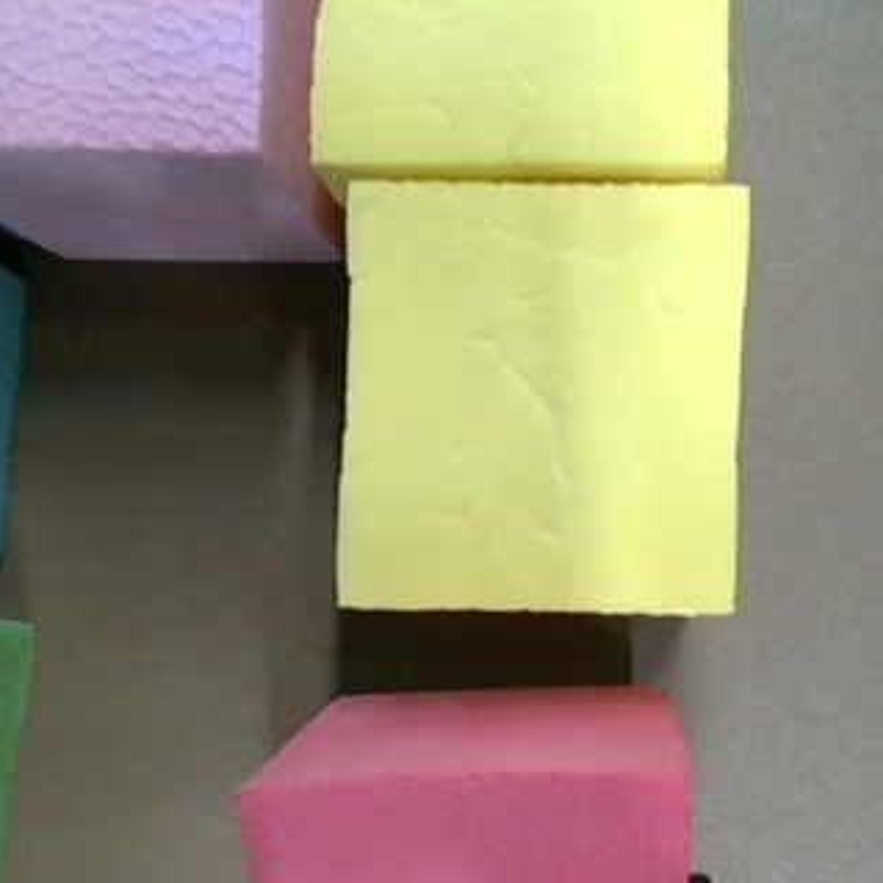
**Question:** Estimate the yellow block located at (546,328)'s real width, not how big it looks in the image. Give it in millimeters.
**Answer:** 57 millimeters

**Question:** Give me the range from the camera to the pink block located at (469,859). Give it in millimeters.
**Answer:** 138 millimeters

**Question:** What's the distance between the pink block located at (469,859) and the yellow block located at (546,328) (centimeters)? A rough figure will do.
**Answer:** 8 centimeters

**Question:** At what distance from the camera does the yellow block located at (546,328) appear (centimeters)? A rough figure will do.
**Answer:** 16 centimeters

